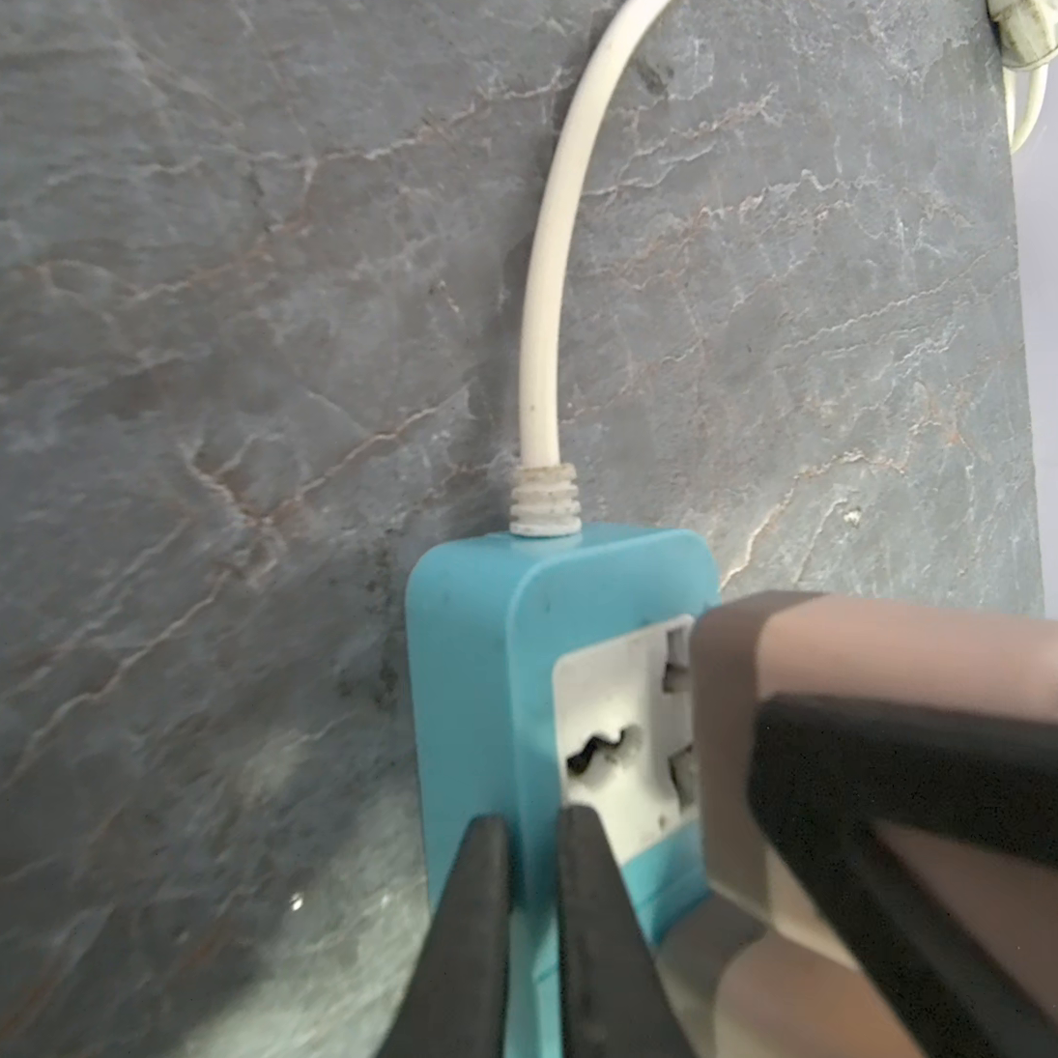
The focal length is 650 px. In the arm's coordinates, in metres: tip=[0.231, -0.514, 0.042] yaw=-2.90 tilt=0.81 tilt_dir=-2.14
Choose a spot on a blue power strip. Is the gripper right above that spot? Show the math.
Blue power strip: at (508, 600)
Where the gripper would land: (433, 804)
Error right in the picture ≈ -0.003 m
Error up in the picture ≈ 0.035 m
Picture right, in the arm's axes = (cos(yaw), sin(yaw)) = (cos(-2.90), sin(-2.90)) = (-0.971, -0.239)
Picture up, in the arm's axes = (-sin(yaw), cos(yaw)) = (0.239, -0.971)
Move = error right × picture right + error up × picture up = -0.003 × (-0.971, -0.239) + 0.035 × (0.239, -0.971) = (0.011, -0.033) m
New position = tip + move = (0.231, -0.514) + (0.011, -0.033) = (0.242, -0.547) m
Length of the move = √(0.011² + (-0.033)²) = 0.035 m
Lined up (within 0.02 m)? 0.035 ≥ 0.02, so no
